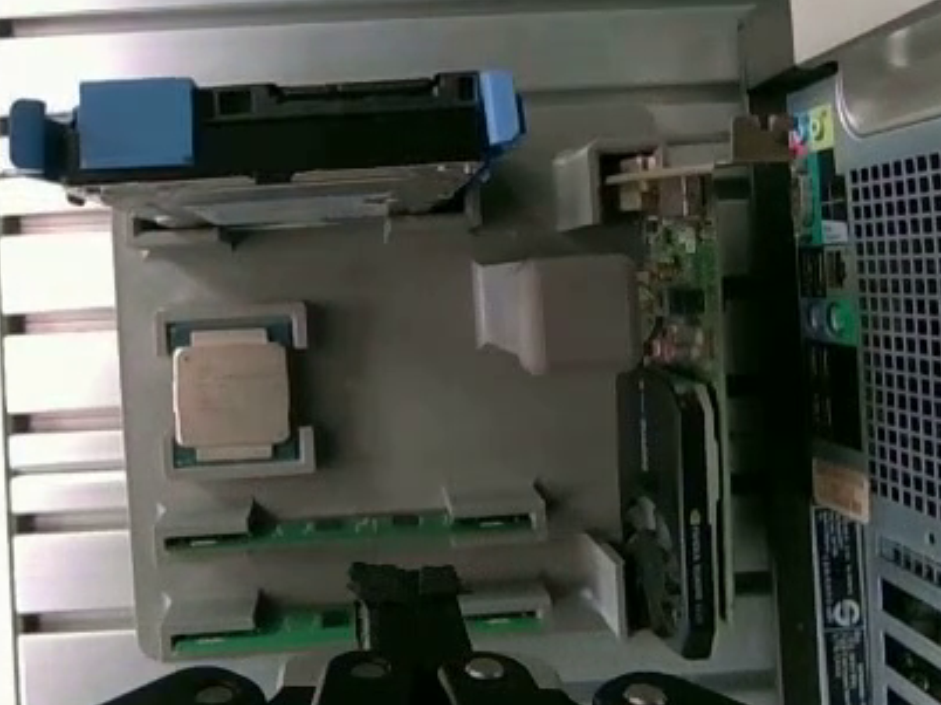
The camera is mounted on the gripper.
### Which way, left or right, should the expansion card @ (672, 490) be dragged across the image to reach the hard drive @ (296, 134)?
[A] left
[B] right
A

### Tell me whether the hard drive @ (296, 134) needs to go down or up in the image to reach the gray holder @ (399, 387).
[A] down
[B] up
A

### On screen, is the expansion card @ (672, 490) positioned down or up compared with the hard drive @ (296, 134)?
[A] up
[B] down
B

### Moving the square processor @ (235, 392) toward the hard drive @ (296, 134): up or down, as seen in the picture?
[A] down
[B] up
B

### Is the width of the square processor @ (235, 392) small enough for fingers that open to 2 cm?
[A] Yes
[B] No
B

